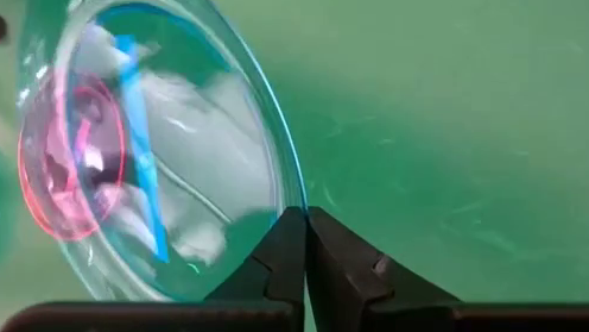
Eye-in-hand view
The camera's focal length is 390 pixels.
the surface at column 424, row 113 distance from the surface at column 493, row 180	1.9 in
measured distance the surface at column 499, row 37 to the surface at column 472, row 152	2.4 in
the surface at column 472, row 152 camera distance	8.2 in
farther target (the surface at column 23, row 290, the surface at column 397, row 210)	the surface at column 23, row 290
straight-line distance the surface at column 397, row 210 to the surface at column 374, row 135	1.8 in
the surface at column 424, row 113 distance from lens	8.6 in
